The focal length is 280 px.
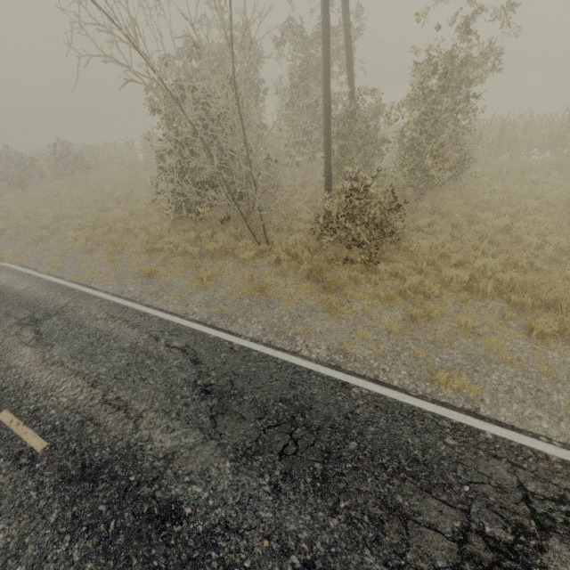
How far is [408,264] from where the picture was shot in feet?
29.1

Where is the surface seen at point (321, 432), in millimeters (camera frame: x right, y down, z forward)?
(632, 2584, 4996)

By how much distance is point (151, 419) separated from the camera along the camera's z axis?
5578 millimetres

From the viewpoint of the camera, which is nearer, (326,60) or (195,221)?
(326,60)

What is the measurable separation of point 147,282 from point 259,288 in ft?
14.3

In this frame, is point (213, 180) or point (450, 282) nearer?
point (450, 282)

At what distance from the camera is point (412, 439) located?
186 inches

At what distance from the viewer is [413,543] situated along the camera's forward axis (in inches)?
147

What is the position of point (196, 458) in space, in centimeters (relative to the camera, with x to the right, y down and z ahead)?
(-153, 299, 491)

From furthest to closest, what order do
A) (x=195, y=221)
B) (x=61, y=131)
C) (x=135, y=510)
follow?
(x=61, y=131) > (x=195, y=221) > (x=135, y=510)

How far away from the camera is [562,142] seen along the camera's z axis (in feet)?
39.5

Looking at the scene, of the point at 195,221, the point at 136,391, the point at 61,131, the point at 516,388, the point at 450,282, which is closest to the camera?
the point at 516,388

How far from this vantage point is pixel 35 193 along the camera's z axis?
758 inches

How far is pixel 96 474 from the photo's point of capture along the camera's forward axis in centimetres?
493

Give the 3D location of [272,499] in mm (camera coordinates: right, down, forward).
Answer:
(-182, 3238, 4309)

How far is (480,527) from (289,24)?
57.2 ft

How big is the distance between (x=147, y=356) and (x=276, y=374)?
3.27m

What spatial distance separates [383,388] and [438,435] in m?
1.13

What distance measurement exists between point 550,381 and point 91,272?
13727 mm

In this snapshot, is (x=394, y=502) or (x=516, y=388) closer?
(x=394, y=502)

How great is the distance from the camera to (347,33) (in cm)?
940
